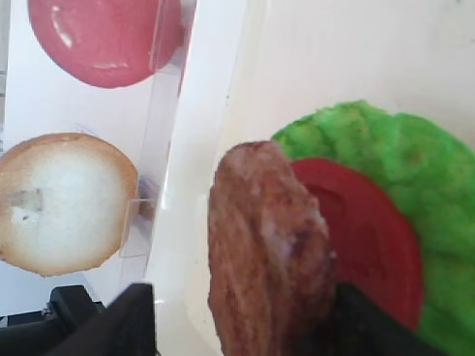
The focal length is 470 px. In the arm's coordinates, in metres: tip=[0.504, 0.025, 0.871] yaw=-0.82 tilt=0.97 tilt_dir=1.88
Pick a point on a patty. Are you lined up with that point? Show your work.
Patty: at (268, 290)
Spot straight below the gripper: (248, 312)
Gap right in the picture ≈ 0.010 m
Gap up in the picture ≈ 0.007 m
Picture right, in the arm's axes = (cos(yaw), sin(yaw)) = (cos(-0.82), sin(-0.82)) = (0.682, -0.731)
Picture up, in the arm's axes = (-sin(yaw), cos(yaw)) = (0.731, 0.682)
Move = gap right × picture right + gap up × picture up = 0.010 × (0.682, -0.731) + 0.007 × (0.731, 0.682) = (0.012, -0.003) m
Target = tip + move = (0.504, 0.025) + (0.012, -0.003) = (0.516, 0.022) m
Distance to move = √(0.012² + (-0.003)²) = 0.012 m
Lined up (within 0.02 m)? 0.012 < 0.02, so yes
